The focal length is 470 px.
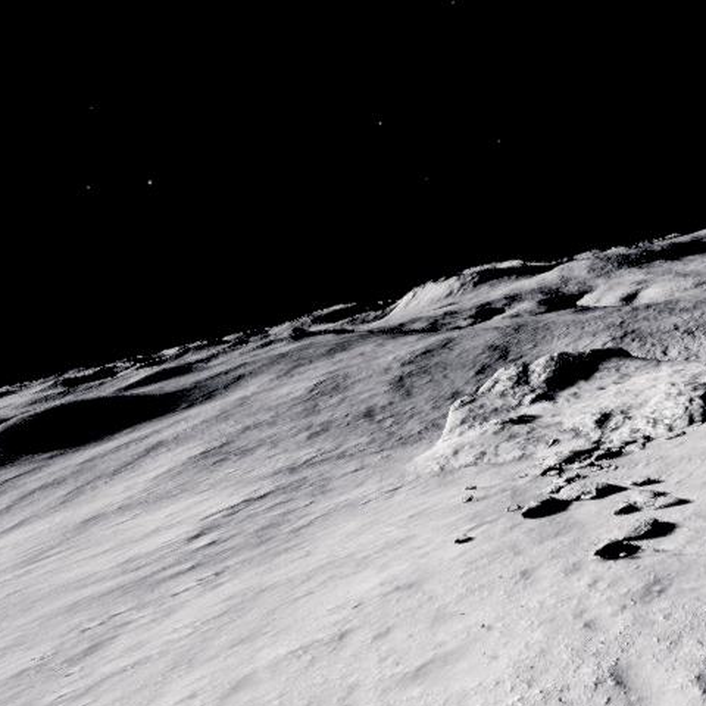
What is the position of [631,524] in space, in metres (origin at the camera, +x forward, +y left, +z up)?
(10.77, -6.66, -4.11)

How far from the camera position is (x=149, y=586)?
21.2 meters

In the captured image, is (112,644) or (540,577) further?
(112,644)

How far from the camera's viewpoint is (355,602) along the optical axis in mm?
12010

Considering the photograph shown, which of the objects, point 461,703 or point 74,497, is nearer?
point 461,703

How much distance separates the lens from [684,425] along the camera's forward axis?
21195 mm

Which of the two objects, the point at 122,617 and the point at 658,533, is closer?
the point at 658,533

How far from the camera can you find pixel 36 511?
67.9 meters

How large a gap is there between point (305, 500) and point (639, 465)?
20.4 m

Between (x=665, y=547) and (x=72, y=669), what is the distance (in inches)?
617

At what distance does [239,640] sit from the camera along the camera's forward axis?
1214cm

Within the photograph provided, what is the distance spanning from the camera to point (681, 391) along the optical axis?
23.2 meters

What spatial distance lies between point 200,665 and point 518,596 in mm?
7458

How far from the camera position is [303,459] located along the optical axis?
47.9 meters

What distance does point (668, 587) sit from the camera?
7583mm

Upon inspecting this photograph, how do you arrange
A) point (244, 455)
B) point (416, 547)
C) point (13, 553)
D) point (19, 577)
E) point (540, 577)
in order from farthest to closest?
point (244, 455) → point (13, 553) → point (19, 577) → point (416, 547) → point (540, 577)

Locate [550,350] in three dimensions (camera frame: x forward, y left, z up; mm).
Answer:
(70253, -30790, 112)

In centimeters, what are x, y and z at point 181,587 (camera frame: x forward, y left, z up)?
(1939, 657, -921)

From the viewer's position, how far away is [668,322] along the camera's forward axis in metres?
65.5

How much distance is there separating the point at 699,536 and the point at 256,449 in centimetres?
5501

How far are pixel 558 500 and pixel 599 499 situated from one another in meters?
1.45

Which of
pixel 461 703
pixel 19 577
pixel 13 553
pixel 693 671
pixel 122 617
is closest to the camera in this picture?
pixel 693 671

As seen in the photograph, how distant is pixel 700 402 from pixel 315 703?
74.2 ft
